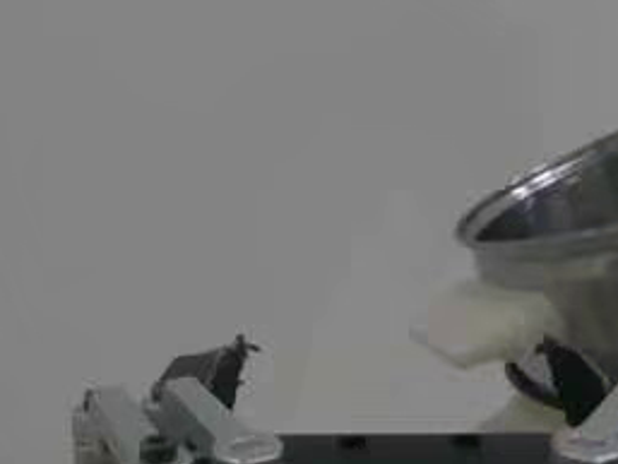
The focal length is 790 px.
The distance from the camera to the spot at <111, 8> is 23.3 inches.
The spot at <542, 248> is at a depth of 10.9 inches.
From the lens, the spot at <556, 30> is about 24.1 inches away.
Measured in 3D, the distance from the spot at <49, 3> to the spot at <542, 248> is 17.8 inches.
The estimated distance from the spot at <111, 8> to the spot at <366, 395> is 14.4 inches.
The distance between the lens and the spot at <366, 395> is 26.0 inches.
The camera's distance to the spot at <49, 3> comes out to 23.2 inches.
In this image, the depth of the spot at <63, 114> is roughly 23.8 inches.
